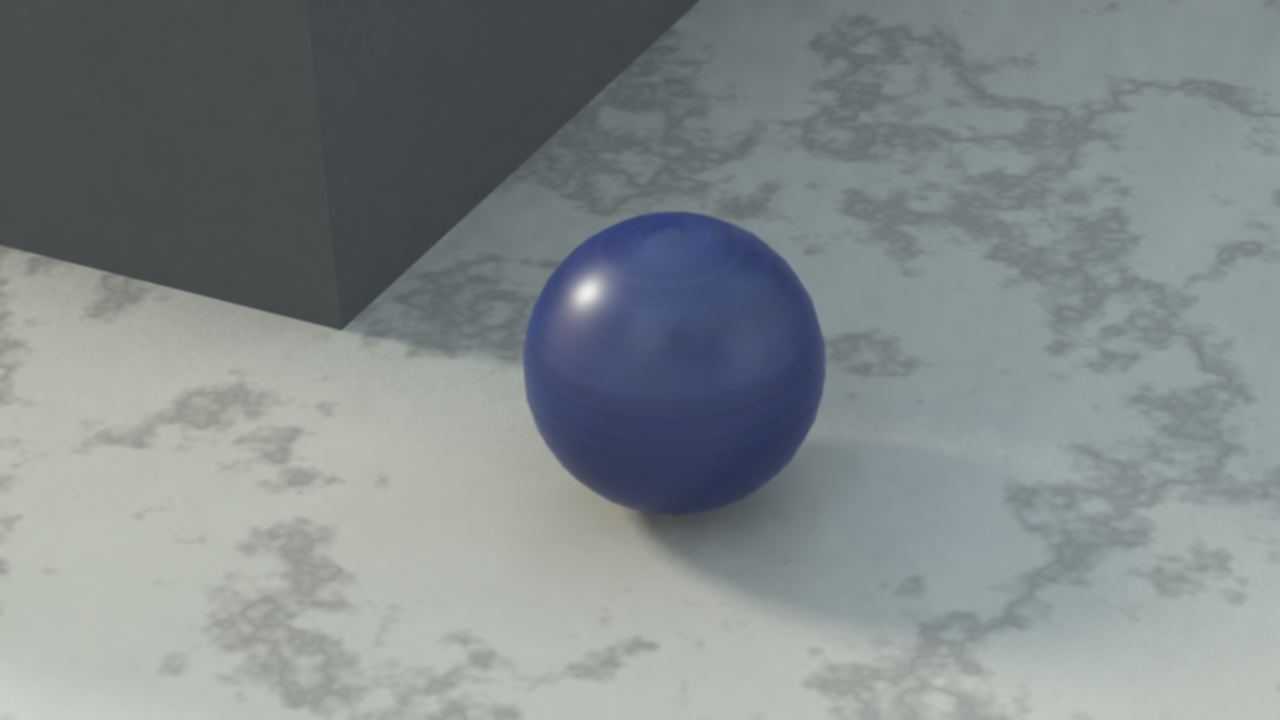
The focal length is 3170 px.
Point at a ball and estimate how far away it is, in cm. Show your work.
Pixel: (674, 363)
Endpoints: (673, 211), (673, 514)
Size in the image = 514 - 211 = 303 px
True size ≈ 4.2 cm
Depth = focal length * true size / size in the image = 3170 * 4.2 / 303 = 43.9 cm
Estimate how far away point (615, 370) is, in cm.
42.8
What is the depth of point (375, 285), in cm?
50.7
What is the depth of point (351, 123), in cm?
48.9
